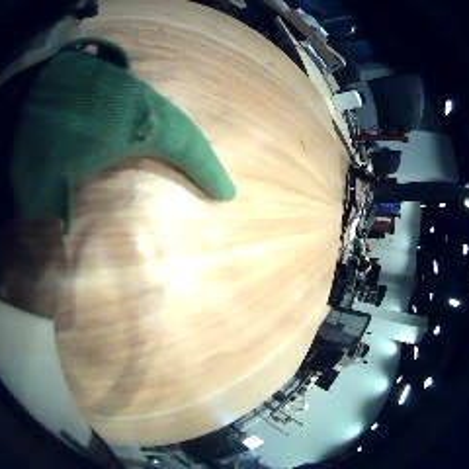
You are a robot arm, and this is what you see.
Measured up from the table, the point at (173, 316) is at 0 centimetres.
